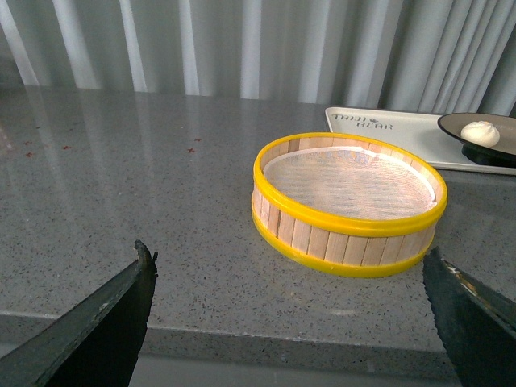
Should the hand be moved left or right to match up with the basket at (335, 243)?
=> right
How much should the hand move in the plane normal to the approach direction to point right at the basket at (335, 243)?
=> 6.4 cm to the right / 11.8 cm down
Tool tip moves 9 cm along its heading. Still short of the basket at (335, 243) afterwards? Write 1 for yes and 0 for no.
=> 1
